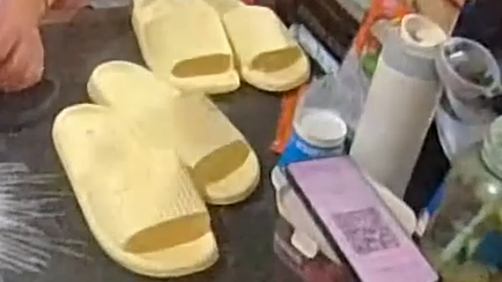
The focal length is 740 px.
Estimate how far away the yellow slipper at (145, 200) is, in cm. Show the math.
Edge pixels: (81, 103), (180, 276)
Actual size parallel to the image plane ~ 20.4 cm
Size in pixels = sqrt((180 - 81)**2 + (276 - 103)**2) = 199 px
Distance from the camera = focal length * actual size / size in pixels = 740 * 20.4 / 199 = 75.9 cm
